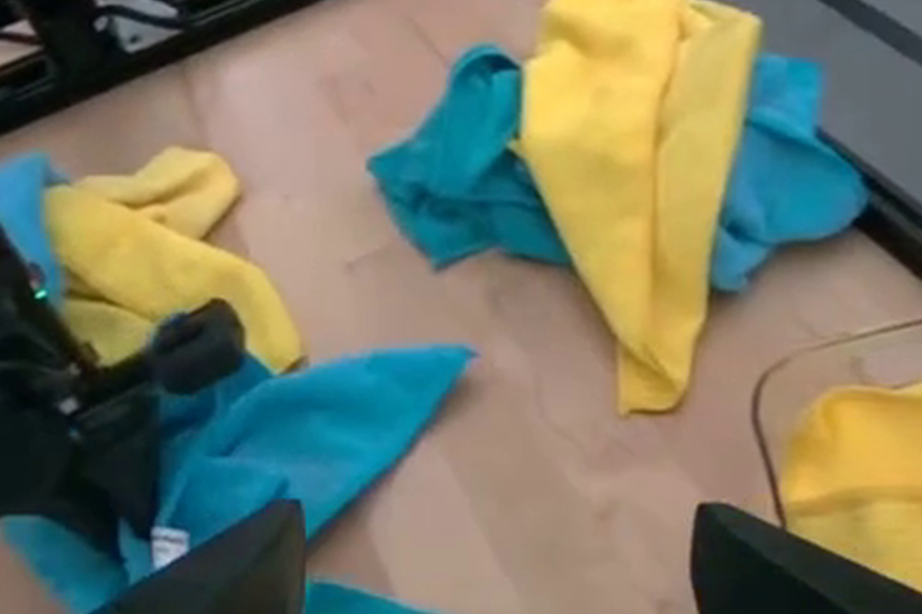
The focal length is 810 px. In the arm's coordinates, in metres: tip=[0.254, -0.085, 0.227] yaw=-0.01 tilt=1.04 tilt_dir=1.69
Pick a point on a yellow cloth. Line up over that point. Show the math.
Yellow cloth: pixel (635, 91)
Spot straight below the gripper: below the picture
Gap right in the picture ~ 0.063 m
Gap up in the picture ~ 0.330 m
Picture right, in the arm's axes = (cos(yaw), sin(yaw)) = (cos(-0.01), sin(-0.01)) = (1.000, -0.010)
Picture up, in the arm's axes = (-sin(yaw), cos(yaw)) = (0.010, 1.000)
Move = gap right * picture right + gap up * picture up = 0.063 * (1.000, -0.010) + 0.330 * (0.010, 1.000) = (0.066, 0.329) m
Goal = tip + move = (0.254, -0.085) + (0.066, 0.329) = (0.320, 0.244) m
Distance to move = sqrt(0.066**2 + 0.329**2) = 0.336 m
Lined up already (within 0.02 m)? 0.336 >= 0.02, so no
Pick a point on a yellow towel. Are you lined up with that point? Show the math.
Yellow towel: pixel (129, 221)
Spot straight below the gripper: below the picture
Gap right in the picture ~ -0.239 m
Gap up in the picture ~ 0.334 m
Picture right, in the arm's axes = (cos(yaw), sin(yaw)) = (cos(-0.01), sin(-0.01)) = (1.000, -0.010)
Picture up, in the arm's axes = (-sin(yaw), cos(yaw)) = (0.010, 1.000)
Move = gap right * picture right + gap up * picture up = -0.239 * (1.000, -0.010) + 0.334 * (0.010, 1.000) = (-0.236, 0.336) m
Goal = tip + move = (0.254, -0.085) + (-0.236, 0.336) = (0.018, 0.251) m
Distance to move = sqrt((-0.236)**2 + 0.336**2) = 0.411 m
Lined up (within 0.02 m)? 0.411 >= 0.02, so no
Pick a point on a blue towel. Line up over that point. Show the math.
Blue towel: pixel (452, 176)
Spot straight below the gripper: below the picture
Gap right in the picture ~ -0.040 m
Gap up in the picture ~ 0.325 m
Picture right, in the arm's axes = (cos(yaw), sin(yaw)) = (cos(-0.01), sin(-0.01)) = (1.000, -0.010)
Picture up, in the arm's axes = (-sin(yaw), cos(yaw)) = (0.010, 1.000)
Move = gap right * picture right + gap up * picture up = -0.040 * (1.000, -0.010) + 0.325 * (0.010, 1.000) = (-0.037, 0.325) m
Goal = tip + move = (0.254, -0.085) + (-0.037, 0.325) = (0.217, 0.240) m
Distance to move = sqrt((-0.037)**2 + 0.325**2) = 0.327 m
Lined up already (within 0.02 m)? 0.327 >= 0.02, so no
